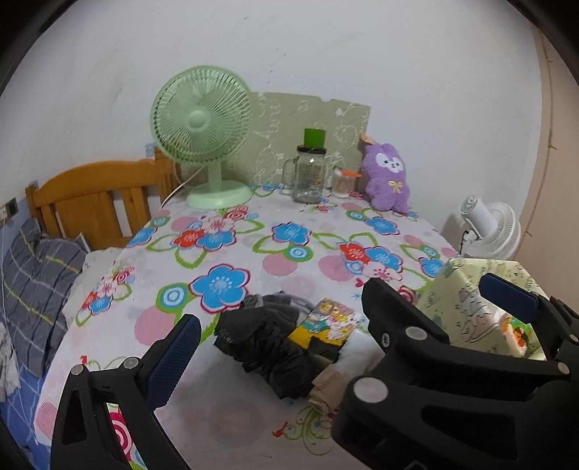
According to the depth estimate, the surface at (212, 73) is 0.290 m from the camera.
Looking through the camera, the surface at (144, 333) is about 0.205 m away.
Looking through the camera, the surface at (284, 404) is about 0.165 m away.
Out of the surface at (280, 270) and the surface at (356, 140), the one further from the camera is the surface at (356, 140).
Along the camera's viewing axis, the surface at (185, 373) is 0.177 m out.
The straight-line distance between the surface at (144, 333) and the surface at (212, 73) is 0.433 m.
